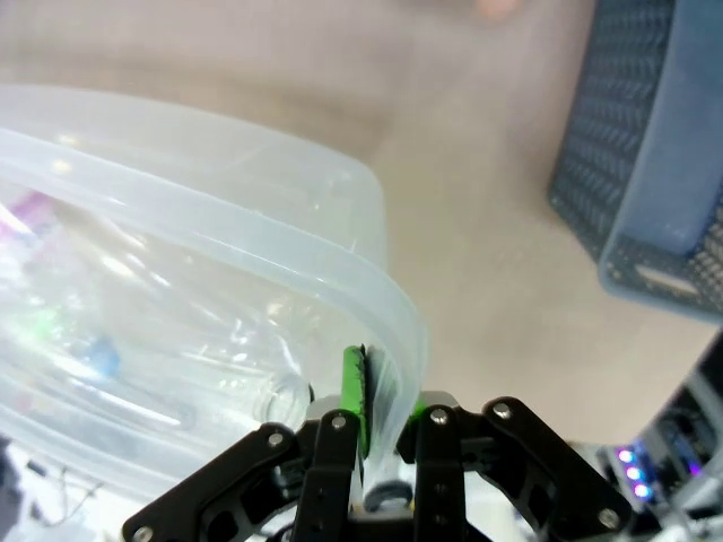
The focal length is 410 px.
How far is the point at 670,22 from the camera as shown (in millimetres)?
152

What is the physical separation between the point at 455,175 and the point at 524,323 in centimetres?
16.7

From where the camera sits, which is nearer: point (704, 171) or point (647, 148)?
point (647, 148)

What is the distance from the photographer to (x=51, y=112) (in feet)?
0.902

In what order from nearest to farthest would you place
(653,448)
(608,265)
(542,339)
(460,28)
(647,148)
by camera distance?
(647,148), (608,265), (460,28), (542,339), (653,448)

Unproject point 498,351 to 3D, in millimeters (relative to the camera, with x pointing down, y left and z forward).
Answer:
(74, -140, 402)

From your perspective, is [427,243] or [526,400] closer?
[427,243]

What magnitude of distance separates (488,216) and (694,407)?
76.50 inches

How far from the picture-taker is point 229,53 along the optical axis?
0.899ft

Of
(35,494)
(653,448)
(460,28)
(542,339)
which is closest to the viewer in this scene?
(460,28)

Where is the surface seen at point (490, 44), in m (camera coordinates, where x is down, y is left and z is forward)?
(-0.178, -0.097, 0.265)

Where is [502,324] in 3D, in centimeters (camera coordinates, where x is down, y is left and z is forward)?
(4.4, -13.7, 38.6)

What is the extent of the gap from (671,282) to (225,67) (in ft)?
1.286

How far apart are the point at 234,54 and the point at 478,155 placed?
0.208 m

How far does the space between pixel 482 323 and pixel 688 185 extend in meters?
0.254

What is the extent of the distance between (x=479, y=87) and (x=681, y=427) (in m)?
2.097

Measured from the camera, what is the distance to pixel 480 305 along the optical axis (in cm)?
37.6

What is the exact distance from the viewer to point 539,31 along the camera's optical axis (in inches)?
10.08

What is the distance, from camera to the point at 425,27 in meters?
0.262

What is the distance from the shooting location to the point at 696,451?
135.5cm

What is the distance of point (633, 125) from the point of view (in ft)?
0.651

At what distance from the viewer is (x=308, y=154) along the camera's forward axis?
30.5cm

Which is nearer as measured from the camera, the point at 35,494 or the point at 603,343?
the point at 603,343
